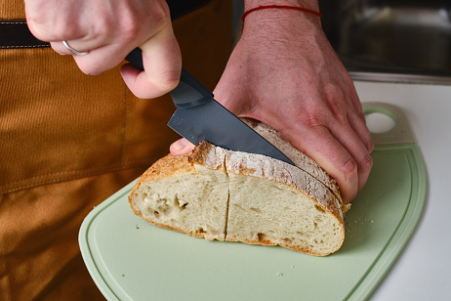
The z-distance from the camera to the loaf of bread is 0.553 m.
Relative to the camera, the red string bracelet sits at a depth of 0.632 m.
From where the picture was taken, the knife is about 0.532 m away.
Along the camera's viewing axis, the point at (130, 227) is 0.586 m out.
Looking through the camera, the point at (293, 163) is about 0.545 m away.
